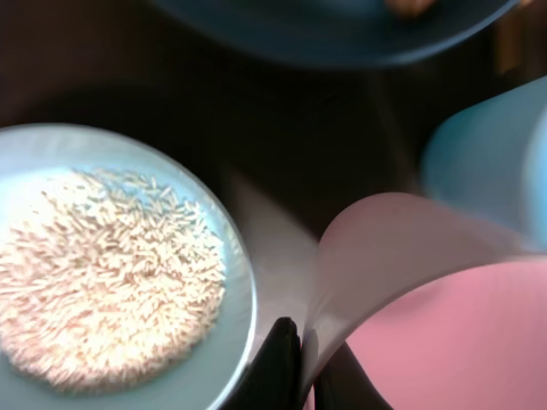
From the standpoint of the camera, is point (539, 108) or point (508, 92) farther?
point (508, 92)

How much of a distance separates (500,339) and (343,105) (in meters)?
0.115

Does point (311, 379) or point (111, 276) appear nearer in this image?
point (311, 379)

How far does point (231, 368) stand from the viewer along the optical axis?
142 millimetres

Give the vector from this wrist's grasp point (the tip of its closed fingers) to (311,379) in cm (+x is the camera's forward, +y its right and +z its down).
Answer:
(-2.8, 0.0, -0.2)

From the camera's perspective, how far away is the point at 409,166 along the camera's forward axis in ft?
0.581

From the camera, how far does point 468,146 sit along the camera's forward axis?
0.132m

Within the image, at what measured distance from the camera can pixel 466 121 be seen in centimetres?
14.6

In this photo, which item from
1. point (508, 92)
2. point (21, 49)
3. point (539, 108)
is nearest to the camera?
point (539, 108)

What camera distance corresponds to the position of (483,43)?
172mm

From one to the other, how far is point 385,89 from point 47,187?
15.1 centimetres

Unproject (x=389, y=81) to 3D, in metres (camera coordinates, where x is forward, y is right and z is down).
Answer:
(0.170, 0.055, -0.058)

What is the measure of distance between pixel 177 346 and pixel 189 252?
42mm

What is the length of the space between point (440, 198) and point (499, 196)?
0.161ft

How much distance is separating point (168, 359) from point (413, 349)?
0.342 ft

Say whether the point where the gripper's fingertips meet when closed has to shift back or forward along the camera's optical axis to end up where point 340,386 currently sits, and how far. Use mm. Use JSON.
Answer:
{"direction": "back", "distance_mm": 36}

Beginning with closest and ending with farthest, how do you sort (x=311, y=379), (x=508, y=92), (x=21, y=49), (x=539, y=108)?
(x=311, y=379), (x=539, y=108), (x=508, y=92), (x=21, y=49)

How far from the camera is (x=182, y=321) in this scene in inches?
6.47

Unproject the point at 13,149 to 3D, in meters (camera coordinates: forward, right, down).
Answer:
(0.120, -0.080, -0.017)

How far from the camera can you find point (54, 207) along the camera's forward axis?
154 mm

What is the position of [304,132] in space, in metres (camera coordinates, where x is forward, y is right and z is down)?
(0.171, 0.015, -0.033)

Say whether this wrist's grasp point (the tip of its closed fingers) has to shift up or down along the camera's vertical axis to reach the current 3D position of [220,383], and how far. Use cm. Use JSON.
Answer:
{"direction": "down", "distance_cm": 3.4}

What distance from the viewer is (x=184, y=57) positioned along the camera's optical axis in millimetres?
162

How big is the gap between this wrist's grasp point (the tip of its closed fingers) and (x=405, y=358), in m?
0.050

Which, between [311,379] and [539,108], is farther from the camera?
[539,108]

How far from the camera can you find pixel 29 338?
157mm

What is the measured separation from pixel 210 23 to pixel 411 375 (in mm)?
130
